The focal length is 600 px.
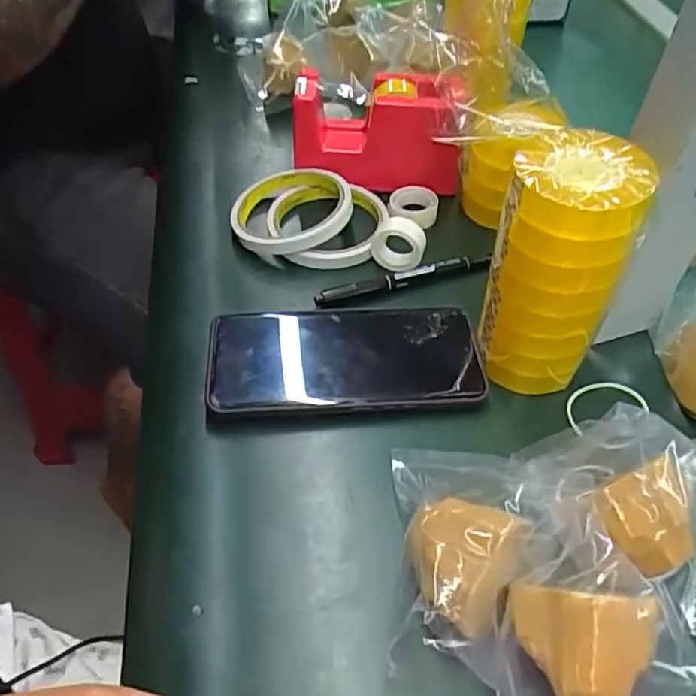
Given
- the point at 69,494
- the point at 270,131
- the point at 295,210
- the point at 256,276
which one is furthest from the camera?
the point at 69,494

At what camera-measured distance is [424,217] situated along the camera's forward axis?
44.5 centimetres

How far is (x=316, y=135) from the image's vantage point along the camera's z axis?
0.442 metres

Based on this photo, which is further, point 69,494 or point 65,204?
point 69,494

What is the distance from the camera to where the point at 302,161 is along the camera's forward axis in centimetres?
45.9

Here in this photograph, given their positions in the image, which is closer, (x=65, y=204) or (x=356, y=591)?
(x=356, y=591)

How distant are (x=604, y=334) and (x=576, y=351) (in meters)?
0.046

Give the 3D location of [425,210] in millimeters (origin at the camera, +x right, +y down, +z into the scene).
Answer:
(57, -101, 441)

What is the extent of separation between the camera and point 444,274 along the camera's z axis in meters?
0.418

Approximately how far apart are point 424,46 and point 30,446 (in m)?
0.993

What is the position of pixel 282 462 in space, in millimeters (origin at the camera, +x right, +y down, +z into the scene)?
(-36, 63, 333)

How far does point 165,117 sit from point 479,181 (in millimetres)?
407

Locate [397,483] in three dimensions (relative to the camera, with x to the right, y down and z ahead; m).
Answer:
(0.026, 0.071, 0.315)

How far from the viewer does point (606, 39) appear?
2.142 ft

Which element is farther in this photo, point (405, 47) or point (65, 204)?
point (65, 204)

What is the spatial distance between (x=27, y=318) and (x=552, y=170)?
42.21 inches

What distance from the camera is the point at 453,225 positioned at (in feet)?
1.489

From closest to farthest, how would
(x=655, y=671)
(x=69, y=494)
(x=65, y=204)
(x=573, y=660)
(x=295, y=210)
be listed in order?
(x=573, y=660)
(x=655, y=671)
(x=295, y=210)
(x=65, y=204)
(x=69, y=494)

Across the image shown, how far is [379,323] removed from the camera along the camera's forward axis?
14.63 inches

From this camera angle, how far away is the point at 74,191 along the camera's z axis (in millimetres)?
702

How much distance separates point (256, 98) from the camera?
0.517 meters

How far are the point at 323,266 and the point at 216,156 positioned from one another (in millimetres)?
215
